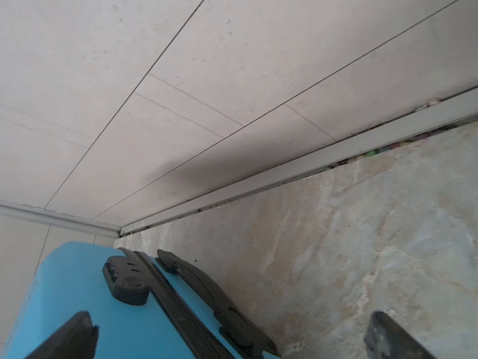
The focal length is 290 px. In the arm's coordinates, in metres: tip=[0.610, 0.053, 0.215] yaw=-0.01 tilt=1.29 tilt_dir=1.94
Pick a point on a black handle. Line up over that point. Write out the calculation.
Black handle: pixel (243, 334)
Going straight down, the gripper lands at: (449, 358)
Error right in the image: about -0.121 m
Error up in the image: about 0.022 m
Image right, in the arm's axes = (cos(yaw), sin(yaw)) = (cos(-0.01), sin(-0.01)) = (1.000, -0.010)
Image up, in the arm's axes = (-sin(yaw), cos(yaw)) = (0.010, 1.000)
Move = error right * image right + error up * image up = -0.121 * (1.000, -0.010) + 0.022 * (0.010, 1.000) = (-0.121, 0.023) m
Target = tip + move = (0.610, 0.053) + (-0.121, 0.023) = (0.489, 0.076) m
Distance to move = sqrt((-0.121)^2 + 0.023^2) = 0.123 m
Lined up already (within 0.02 m)? 0.123 >= 0.02, so no
